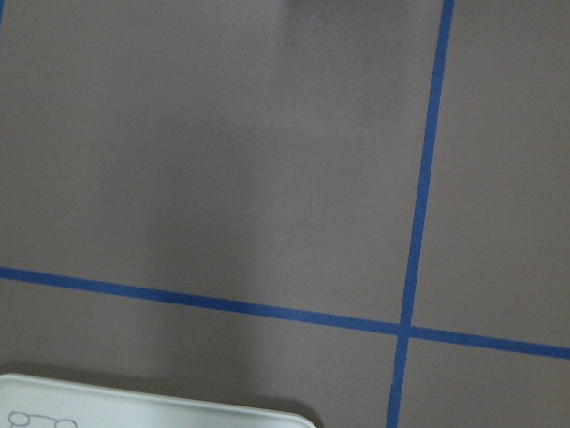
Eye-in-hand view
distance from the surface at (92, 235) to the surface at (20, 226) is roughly 6.5 cm
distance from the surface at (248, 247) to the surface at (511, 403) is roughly 27.1 cm
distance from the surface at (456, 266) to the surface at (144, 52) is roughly 33.7 cm
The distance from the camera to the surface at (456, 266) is 38.5 cm.
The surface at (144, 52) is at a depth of 38.5 cm.
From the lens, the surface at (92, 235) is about 38.1 cm away.
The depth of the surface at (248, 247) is 38.3 cm.
